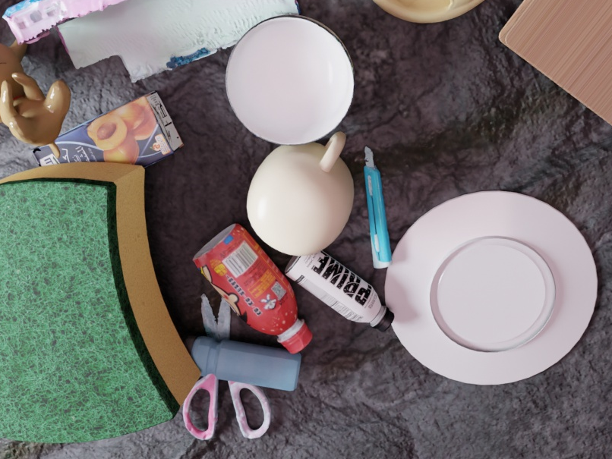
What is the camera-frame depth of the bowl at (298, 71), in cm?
62.6
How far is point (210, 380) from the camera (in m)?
0.731
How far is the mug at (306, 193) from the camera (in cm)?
63.5
